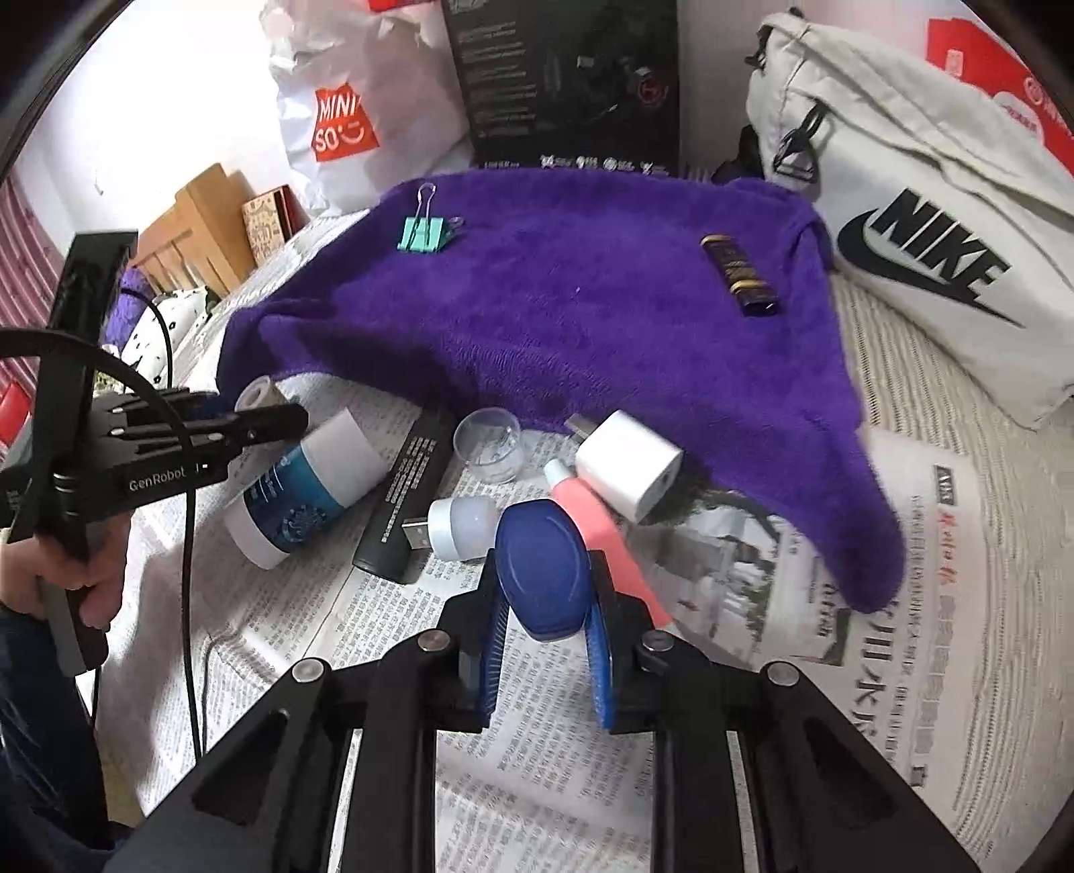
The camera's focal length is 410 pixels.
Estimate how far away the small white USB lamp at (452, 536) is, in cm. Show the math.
Physical size ≈ 2.2 cm
Edge pixels: (452, 497), (452, 561)
Size in the image = 561 - 497 = 64 px
Distance from the camera = focal length × physical size / size in the image = 410 × 2.2 / 64 = 14.1 cm
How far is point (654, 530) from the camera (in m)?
0.148
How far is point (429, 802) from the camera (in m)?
0.042
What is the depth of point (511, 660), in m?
0.128
